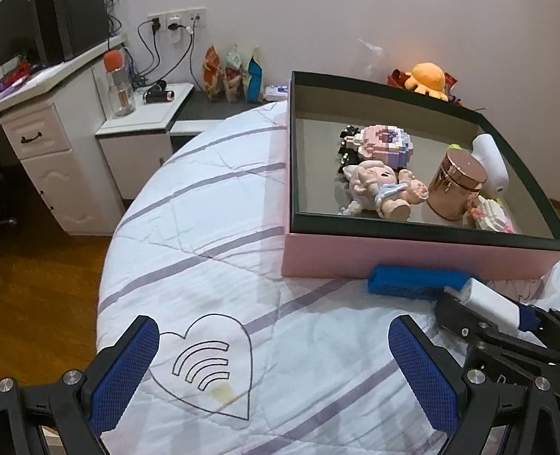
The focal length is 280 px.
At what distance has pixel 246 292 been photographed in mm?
173

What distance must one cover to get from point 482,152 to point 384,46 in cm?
99.2

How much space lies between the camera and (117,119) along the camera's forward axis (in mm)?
862

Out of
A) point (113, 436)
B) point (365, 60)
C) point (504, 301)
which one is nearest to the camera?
point (113, 436)

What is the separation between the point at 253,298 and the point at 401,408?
118 millimetres

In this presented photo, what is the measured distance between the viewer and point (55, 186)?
78.9cm

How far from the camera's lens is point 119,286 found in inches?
6.59

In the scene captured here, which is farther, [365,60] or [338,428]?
[365,60]

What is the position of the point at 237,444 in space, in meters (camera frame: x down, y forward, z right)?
(0.115, 0.113, -0.022)

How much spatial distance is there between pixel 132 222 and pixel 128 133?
81.5cm

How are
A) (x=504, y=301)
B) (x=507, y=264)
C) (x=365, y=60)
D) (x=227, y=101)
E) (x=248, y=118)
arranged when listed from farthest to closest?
1. (x=227, y=101)
2. (x=365, y=60)
3. (x=248, y=118)
4. (x=507, y=264)
5. (x=504, y=301)

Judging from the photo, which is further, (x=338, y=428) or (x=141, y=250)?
(x=141, y=250)

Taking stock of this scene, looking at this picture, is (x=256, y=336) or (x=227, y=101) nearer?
(x=256, y=336)

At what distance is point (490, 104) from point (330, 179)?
1443 millimetres

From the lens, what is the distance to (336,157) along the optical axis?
27.3 centimetres

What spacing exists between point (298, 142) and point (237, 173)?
3.21 inches

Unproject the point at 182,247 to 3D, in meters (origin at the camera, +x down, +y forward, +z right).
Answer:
(0.014, 0.191, -0.070)

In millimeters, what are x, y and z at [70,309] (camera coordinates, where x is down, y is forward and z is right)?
(318, 835, -829)

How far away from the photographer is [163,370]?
0.134 m

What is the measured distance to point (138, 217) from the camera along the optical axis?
0.688 ft

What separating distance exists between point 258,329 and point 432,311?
0.125 meters

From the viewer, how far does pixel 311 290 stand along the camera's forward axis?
0.180 m

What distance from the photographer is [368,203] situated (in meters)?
0.206
